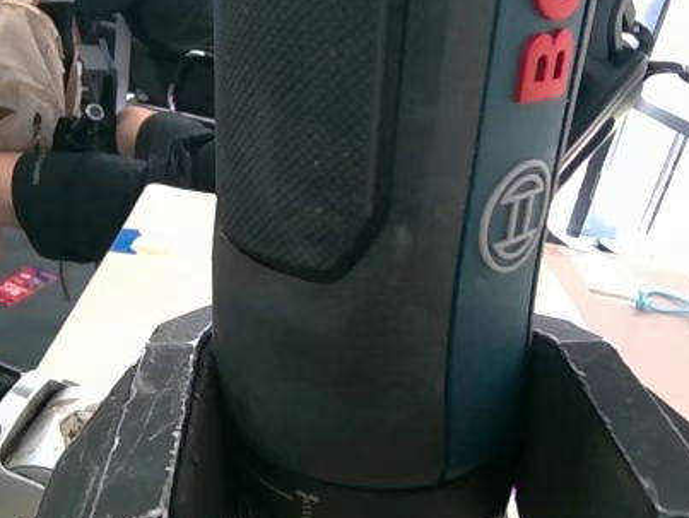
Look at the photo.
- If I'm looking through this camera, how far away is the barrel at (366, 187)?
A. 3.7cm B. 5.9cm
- B
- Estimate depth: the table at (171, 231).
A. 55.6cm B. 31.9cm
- A
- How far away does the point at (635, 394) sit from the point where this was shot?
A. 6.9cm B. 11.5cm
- A
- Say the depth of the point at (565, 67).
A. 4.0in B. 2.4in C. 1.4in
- B
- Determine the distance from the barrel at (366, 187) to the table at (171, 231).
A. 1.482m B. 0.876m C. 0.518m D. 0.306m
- C
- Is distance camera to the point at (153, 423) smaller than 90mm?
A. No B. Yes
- B
